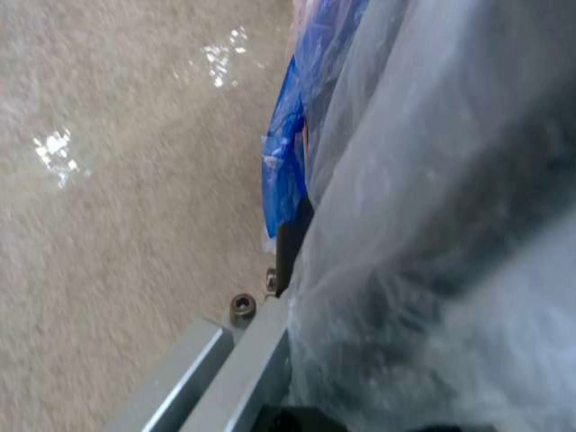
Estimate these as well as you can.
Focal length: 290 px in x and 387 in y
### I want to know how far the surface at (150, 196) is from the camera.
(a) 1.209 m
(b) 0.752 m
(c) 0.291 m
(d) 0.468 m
(c) 0.291 m

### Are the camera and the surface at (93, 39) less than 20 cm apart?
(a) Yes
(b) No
(b) No

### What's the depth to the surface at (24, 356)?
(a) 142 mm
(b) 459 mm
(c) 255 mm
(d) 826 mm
(c) 255 mm

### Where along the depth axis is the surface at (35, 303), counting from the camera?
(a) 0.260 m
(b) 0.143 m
(a) 0.260 m

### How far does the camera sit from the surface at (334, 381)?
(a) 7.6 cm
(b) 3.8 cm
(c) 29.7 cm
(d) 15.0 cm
(a) 7.6 cm

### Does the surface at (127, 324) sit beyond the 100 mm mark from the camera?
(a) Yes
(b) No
(a) Yes

